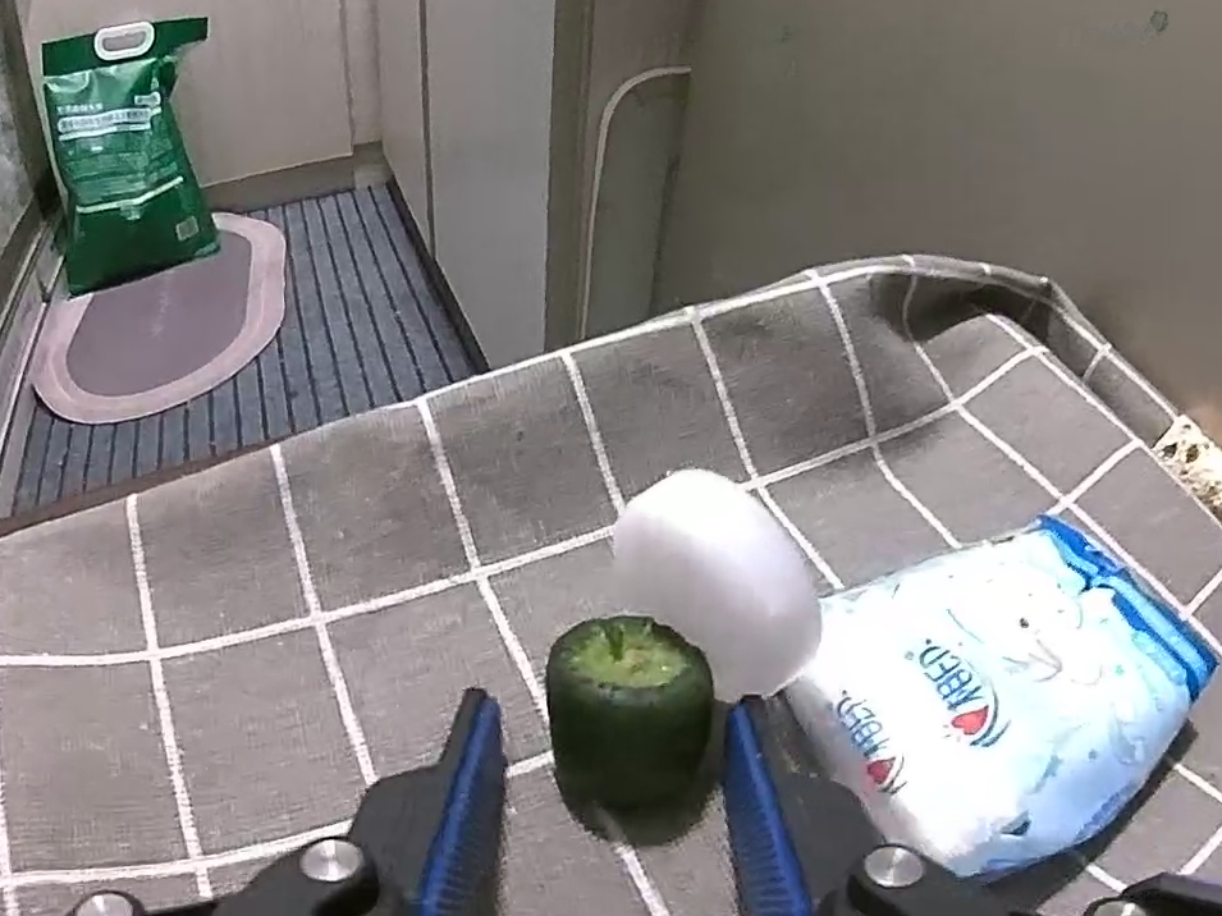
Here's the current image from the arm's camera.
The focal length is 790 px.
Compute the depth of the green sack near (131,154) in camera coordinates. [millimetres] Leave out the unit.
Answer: 947
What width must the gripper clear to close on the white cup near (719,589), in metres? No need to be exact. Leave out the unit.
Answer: 0.02
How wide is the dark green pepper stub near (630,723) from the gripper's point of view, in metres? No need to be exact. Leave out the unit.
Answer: 0.03
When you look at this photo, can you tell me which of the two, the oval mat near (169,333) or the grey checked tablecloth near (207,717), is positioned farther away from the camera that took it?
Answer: oval mat
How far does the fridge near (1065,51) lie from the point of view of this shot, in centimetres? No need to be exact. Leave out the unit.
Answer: 19
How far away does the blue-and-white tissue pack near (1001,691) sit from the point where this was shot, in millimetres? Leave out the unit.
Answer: 114
